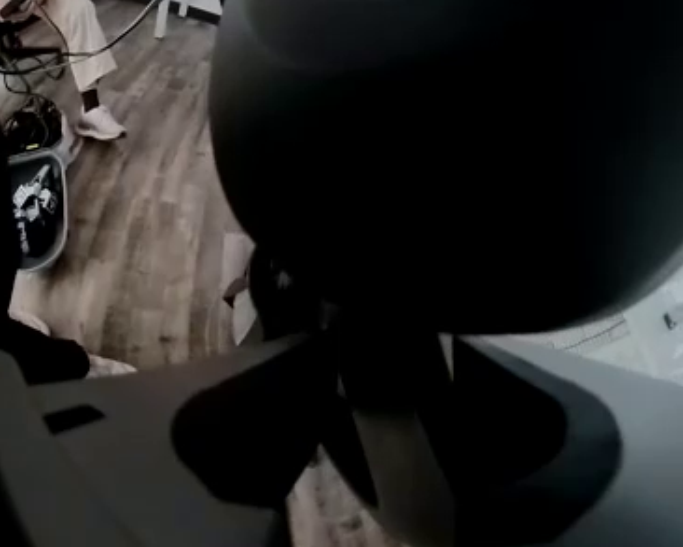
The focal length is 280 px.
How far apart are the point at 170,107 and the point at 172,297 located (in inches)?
42.14

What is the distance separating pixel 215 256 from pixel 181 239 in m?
0.15

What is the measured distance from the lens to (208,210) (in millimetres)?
1211

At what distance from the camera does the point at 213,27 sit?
183.7 centimetres

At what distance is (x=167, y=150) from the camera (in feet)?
4.02

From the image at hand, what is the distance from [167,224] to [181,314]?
0.37 metres

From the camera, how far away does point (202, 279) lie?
1.09 meters

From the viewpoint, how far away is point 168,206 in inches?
44.65

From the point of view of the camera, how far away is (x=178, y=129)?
130.1 centimetres

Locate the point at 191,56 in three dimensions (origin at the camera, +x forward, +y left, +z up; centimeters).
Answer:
(156.1, 115.1, 140.1)

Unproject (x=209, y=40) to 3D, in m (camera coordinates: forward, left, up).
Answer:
(1.738, 1.173, 1.735)

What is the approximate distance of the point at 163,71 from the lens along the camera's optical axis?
1400 millimetres

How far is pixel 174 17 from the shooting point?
1.66 m

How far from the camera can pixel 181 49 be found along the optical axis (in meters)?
1.55

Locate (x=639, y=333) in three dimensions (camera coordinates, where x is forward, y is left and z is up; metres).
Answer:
(0.753, -1.119, -0.326)

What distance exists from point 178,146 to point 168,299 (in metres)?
0.77
